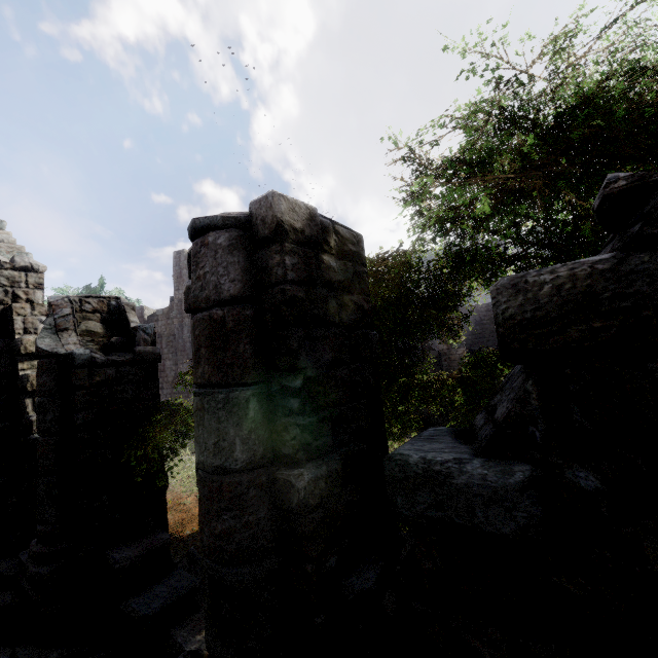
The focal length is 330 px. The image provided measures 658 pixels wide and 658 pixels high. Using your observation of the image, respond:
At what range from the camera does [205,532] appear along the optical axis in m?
2.42

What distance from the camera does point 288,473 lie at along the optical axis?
2344 millimetres

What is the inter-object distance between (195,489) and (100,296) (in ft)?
28.8

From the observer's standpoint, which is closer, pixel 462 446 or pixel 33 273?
pixel 462 446

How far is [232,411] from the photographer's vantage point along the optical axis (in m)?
2.40

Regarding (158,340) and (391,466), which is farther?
(158,340)

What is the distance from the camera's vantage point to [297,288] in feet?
8.30

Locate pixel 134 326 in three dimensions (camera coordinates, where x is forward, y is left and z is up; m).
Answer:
(6.35, 3.76, 0.05)

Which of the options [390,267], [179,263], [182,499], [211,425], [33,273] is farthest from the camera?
[179,263]

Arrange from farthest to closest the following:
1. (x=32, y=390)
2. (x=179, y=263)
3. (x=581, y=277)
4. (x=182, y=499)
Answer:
(x=179, y=263) > (x=182, y=499) > (x=32, y=390) > (x=581, y=277)

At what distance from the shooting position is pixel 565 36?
2768mm

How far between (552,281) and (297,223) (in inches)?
70.0

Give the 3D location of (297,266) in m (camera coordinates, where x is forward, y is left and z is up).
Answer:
(2.57, 0.24, 0.49)

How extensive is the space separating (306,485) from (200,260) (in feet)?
6.12

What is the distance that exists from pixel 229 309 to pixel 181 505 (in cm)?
1121

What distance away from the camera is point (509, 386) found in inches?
80.7

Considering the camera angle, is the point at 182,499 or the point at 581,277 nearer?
the point at 581,277

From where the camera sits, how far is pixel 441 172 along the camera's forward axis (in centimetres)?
409

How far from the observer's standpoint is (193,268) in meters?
2.63

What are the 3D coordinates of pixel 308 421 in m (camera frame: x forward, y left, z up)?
(2.43, 0.15, -0.68)

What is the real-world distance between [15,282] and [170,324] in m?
18.8

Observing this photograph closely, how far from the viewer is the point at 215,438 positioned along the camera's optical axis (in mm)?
2408

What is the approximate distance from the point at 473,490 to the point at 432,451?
31 cm
